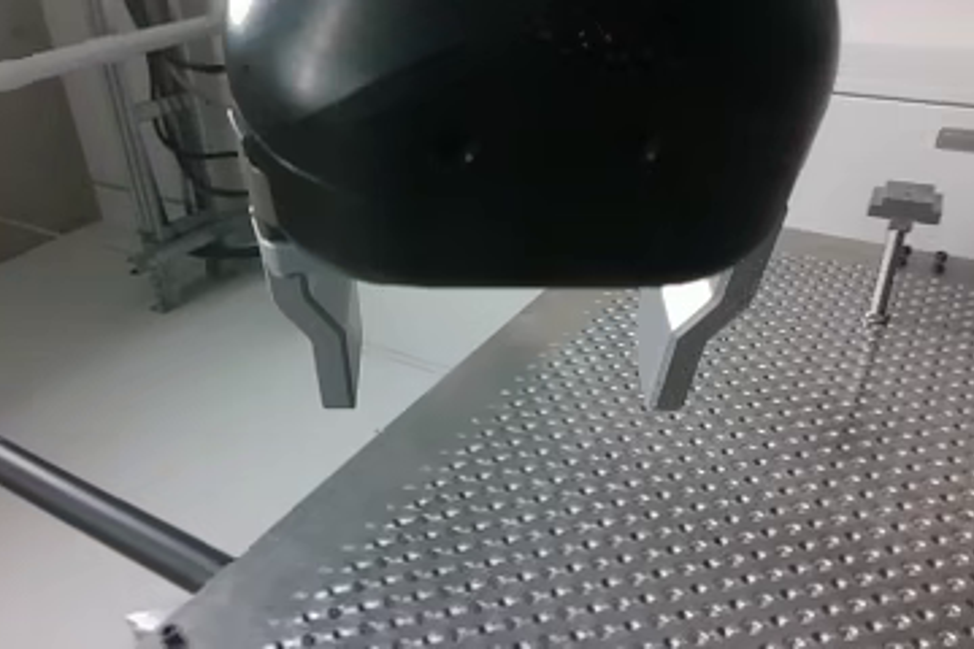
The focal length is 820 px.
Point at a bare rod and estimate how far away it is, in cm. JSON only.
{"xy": [33, 474], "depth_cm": 56.9}
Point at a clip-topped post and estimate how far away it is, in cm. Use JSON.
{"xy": [902, 228], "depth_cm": 59.6}
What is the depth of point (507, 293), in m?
1.638
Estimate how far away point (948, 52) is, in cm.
112.6
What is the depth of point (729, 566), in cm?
43.6
